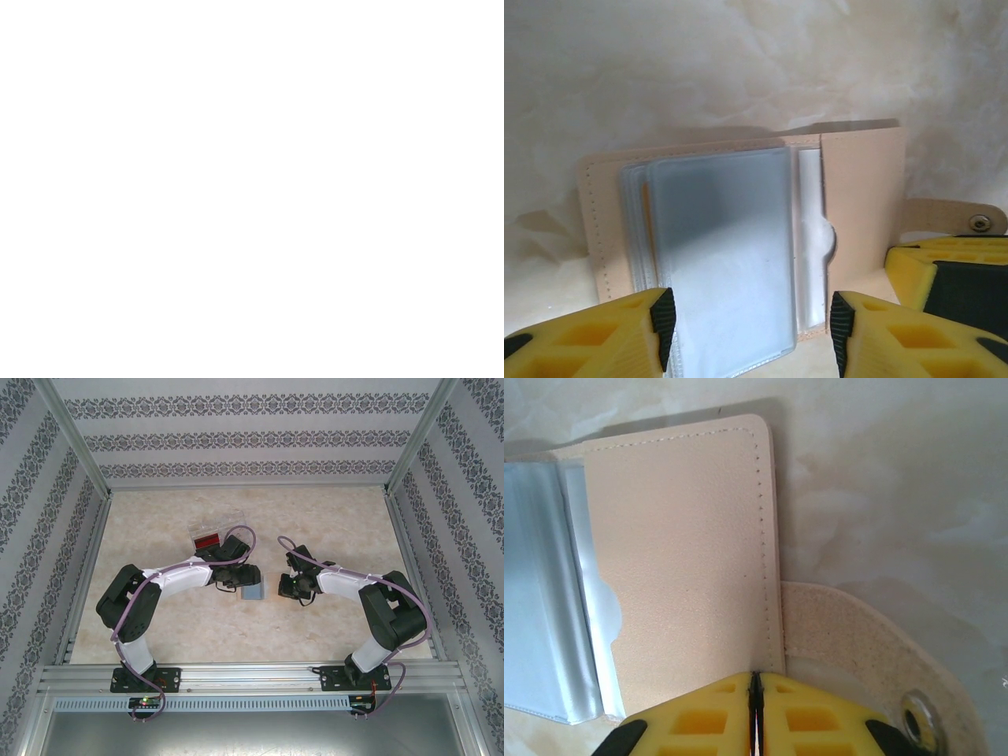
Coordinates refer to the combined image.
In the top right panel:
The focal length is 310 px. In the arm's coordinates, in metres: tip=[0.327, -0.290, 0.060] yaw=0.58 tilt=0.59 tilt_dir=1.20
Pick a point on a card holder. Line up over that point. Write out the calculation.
Card holder: pixel (862, 197)
Spot straight below the gripper: (711, 266)
Offset right in the image ≈ 0.086 m
Offset up in the image ≈ 0.023 m
Image right, in the arm's axes = (cos(yaw), sin(yaw)) = (cos(0.58), sin(0.58)) = (0.836, 0.548)
Image up, in the arm's axes = (-sin(yaw), cos(yaw)) = (-0.548, 0.836)
Move = offset right × image right + offset up × image up = 0.086 × (0.836, 0.548) + 0.023 × (-0.548, 0.836) = (0.059, 0.066) m
Target = tip + move = (0.327, -0.290) + (0.059, 0.066) = (0.386, -0.224) m
Distance to move = √(0.059² + 0.066²) = 0.089 m
Lined up to begin with (within 0.02 m)? 0.089 ≥ 0.02, so no
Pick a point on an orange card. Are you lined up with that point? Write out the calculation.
Orange card: pixel (648, 206)
Spot straight below the gripper: (711, 266)
Offset right in the image ≈ -0.023 m
Offset up in the image ≈ 0.026 m
Image right, in the arm's axes = (cos(yaw), sin(yaw)) = (cos(0.58), sin(0.58)) = (0.836, 0.548)
Image up, in the arm's axes = (-sin(yaw), cos(yaw)) = (-0.548, 0.836)
Move = offset right × image right + offset up × image up = -0.023 × (0.836, 0.548) + 0.026 × (-0.548, 0.836) = (-0.033, 0.009) m
Target = tip + move = (0.327, -0.290) + (-0.033, 0.009) = (0.294, -0.281) m
Distance to move = √((-0.033)² + 0.009²) = 0.034 m
Lined up (within 0.02 m)? 0.034 ≥ 0.02, so no
